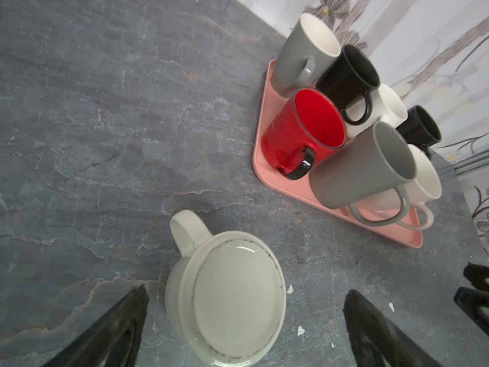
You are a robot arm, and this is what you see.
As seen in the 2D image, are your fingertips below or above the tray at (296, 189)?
below
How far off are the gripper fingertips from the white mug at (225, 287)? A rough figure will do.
around 0.05 m
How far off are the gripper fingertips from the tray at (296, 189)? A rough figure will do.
around 0.24 m
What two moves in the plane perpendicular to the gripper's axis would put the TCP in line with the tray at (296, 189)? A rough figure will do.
right by 0.08 m, down by 0.06 m
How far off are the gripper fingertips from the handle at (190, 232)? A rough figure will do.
around 0.08 m
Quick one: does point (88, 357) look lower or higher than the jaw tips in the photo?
lower
